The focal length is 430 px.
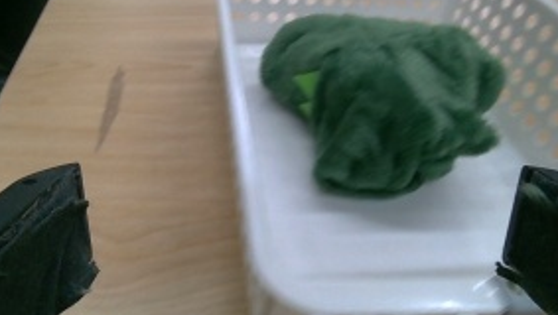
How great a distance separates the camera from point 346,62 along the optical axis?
0.237m

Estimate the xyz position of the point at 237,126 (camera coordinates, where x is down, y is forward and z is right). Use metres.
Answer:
(-0.011, 0.156, -0.015)

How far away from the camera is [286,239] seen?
0.717 ft

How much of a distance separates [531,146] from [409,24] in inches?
4.45

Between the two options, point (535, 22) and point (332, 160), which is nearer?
point (332, 160)

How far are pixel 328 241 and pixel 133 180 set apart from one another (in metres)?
0.113

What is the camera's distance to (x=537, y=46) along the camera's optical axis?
0.285m

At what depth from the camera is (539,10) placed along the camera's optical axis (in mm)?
285

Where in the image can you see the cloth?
(387, 105)

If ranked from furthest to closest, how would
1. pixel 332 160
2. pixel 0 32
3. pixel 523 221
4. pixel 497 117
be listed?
pixel 0 32, pixel 497 117, pixel 332 160, pixel 523 221

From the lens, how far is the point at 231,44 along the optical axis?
196 millimetres

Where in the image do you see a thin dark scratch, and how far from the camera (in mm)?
[111, 107], 281 mm

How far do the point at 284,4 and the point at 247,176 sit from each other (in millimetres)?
246

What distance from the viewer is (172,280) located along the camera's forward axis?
197mm

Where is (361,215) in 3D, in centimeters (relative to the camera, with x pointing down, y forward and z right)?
(3.2, 23.8, 4.5)

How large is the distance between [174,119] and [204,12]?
0.157 metres

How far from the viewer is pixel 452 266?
221mm

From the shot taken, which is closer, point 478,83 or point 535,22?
point 478,83

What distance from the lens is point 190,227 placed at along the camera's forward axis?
0.221m
